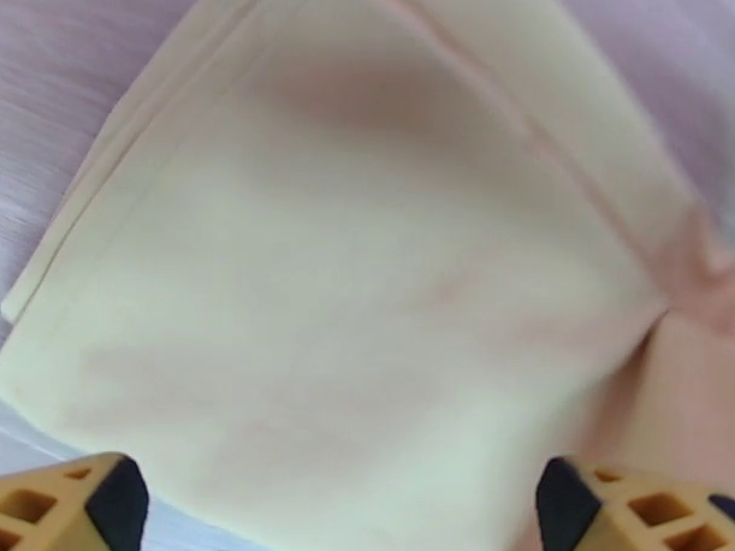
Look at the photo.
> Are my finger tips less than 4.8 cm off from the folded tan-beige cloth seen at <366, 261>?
Nope.
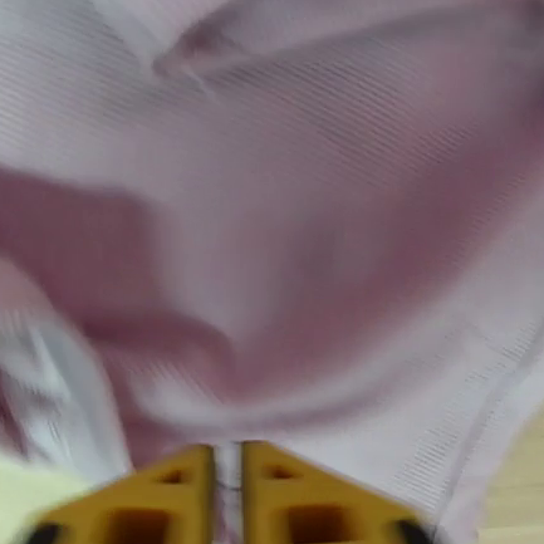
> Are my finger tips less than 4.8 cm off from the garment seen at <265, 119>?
Nope.
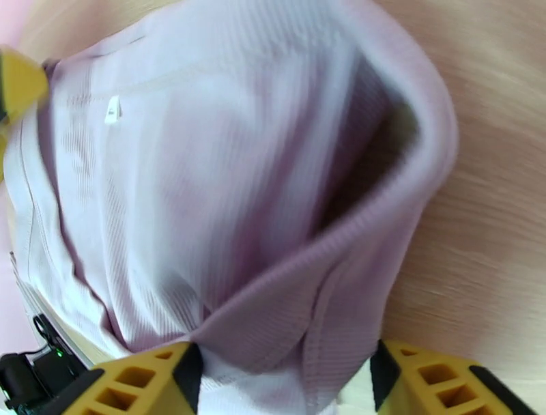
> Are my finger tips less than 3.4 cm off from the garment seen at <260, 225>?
Nope.
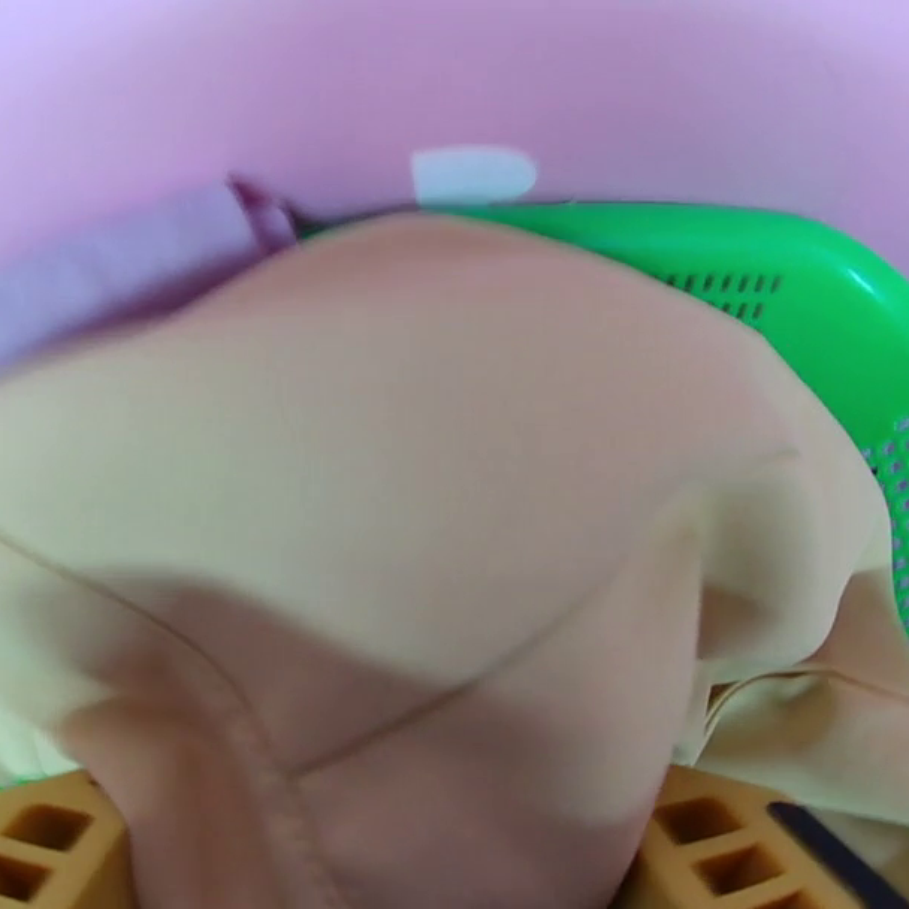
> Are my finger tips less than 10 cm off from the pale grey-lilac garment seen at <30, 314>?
Nope.
